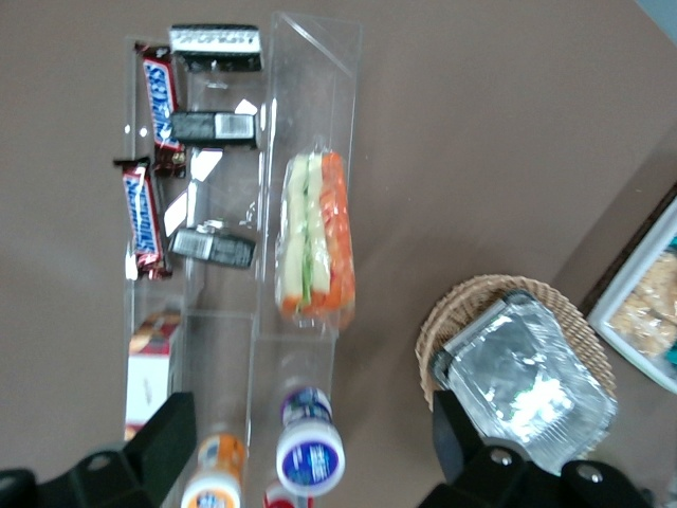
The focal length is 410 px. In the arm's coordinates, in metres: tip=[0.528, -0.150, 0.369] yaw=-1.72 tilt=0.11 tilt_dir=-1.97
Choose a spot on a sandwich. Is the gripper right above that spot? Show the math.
Sandwich: pixel (314, 239)
Going straight down, the gripper lands at: (310, 304)
Offset right in the image ~ 0.005 m
Offset up in the image ~ 0.041 m
Image right, in the arm's axes = (cos(yaw), sin(yaw)) = (cos(-1.72), sin(-1.72)) = (-0.149, -0.989)
Image up, in the arm's axes = (-sin(yaw), cos(yaw)) = (0.989, -0.149)
Move = offset right * image right + offset up * image up = 0.005 * (-0.149, -0.989) + 0.041 * (0.989, -0.149) = (0.040, -0.011) m
Goal = tip + move = (0.528, -0.150) + (0.040, -0.011) = (0.568, -0.161) m
Length of the move = sqrt(0.040**2 + (-0.011)**2) = 0.041 m
Lined up (within 0.02 m)? 0.041 >= 0.02, so no
